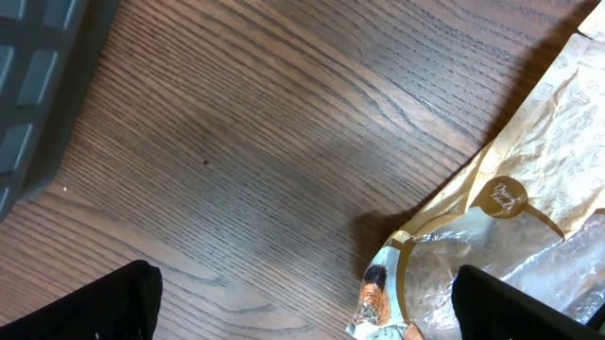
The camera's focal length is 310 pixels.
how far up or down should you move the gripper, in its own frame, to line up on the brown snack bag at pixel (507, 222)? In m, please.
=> 0.023 down
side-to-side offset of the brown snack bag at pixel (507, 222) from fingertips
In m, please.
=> 0.108 right
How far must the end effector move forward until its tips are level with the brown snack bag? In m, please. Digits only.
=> 0.062
